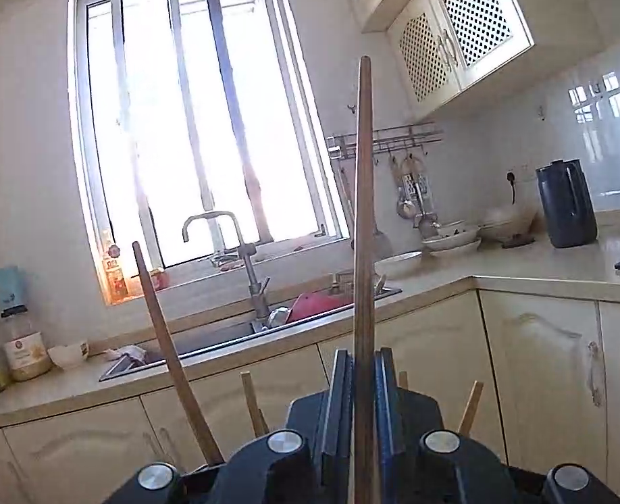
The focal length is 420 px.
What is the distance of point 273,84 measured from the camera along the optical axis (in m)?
1.621

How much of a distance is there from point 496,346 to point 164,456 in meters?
0.864

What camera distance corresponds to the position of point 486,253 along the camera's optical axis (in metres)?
1.274

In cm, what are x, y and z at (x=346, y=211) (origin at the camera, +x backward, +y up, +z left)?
(-155.0, 15.3, -13.4)

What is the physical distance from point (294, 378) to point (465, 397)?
1.482 feet

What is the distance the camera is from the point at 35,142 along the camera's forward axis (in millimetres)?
1303

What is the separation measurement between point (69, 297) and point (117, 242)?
28.1cm

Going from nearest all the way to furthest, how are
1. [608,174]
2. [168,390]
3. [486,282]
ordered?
[168,390] < [486,282] < [608,174]

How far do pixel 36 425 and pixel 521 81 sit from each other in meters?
1.733

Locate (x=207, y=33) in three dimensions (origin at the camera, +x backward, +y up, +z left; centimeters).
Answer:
(-157.1, 92.4, 46.1)

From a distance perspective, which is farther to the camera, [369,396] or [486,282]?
[486,282]

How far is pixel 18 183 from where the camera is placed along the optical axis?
1280 millimetres

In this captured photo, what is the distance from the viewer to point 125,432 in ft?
2.721

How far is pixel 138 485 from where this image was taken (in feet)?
0.213

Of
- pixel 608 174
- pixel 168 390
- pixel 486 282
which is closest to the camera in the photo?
pixel 168 390

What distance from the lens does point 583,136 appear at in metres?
1.136

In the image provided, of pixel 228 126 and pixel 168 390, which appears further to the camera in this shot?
pixel 228 126

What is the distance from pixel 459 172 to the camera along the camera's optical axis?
161.4 cm

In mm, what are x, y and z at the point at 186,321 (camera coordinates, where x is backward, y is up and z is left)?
(-1399, -240, 436)

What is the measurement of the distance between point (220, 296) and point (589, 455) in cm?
123.1

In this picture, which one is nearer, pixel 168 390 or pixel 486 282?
pixel 168 390

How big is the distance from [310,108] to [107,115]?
0.824 meters

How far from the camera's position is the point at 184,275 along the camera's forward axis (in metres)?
1.481
